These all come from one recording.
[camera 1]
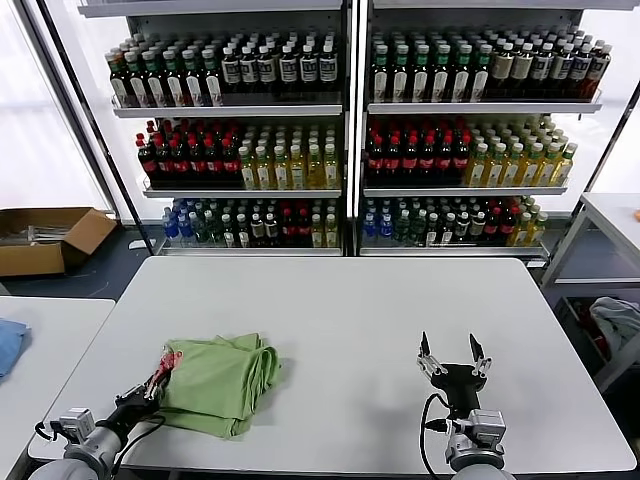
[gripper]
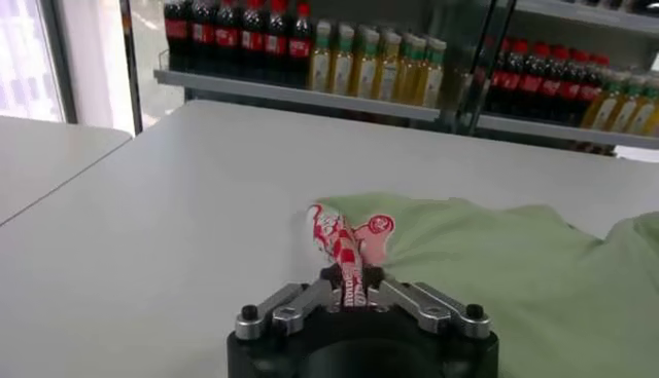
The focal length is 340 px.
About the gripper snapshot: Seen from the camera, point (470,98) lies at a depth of 101.0 centimeters.
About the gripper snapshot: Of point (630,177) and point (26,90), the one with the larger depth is point (26,90).
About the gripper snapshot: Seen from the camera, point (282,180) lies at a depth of 36.9 centimeters.
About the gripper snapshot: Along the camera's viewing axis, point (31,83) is 165.7 centimeters out.
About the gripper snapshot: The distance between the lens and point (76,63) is 160.2 centimeters.
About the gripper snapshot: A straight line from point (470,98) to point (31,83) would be 201.1 centimeters long.
